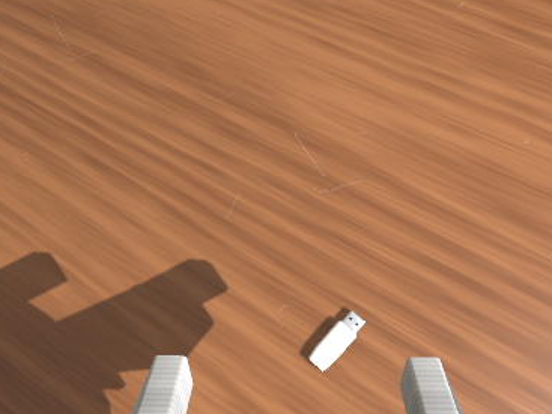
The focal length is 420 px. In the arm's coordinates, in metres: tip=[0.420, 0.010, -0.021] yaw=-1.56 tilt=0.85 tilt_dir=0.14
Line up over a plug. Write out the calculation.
Plug: pixel (336, 340)
Where the gripper would land if it went straight down: (319, 359)
Gap right in the image: about 0.008 m
Gap up in the image: about 0.008 m
Image right, in the arm's axes = (cos(yaw), sin(yaw)) = (cos(-1.56), sin(-1.56)) = (0.011, -1.000)
Image up, in the arm's axes = (-sin(yaw), cos(yaw)) = (1.000, 0.011)
Move = gap right * image right + gap up * image up = 0.008 * (0.011, -1.000) + 0.008 * (1.000, 0.011) = (0.008, -0.008) m
Target = tip + move = (0.420, 0.010) + (0.008, -0.008) = (0.428, 0.002) m
Length of the move = sqrt(0.008^2 + (-0.008)^2) = 0.011 m
Lined up before the move (within 0.02 m)? 0.011 < 0.02, so yes
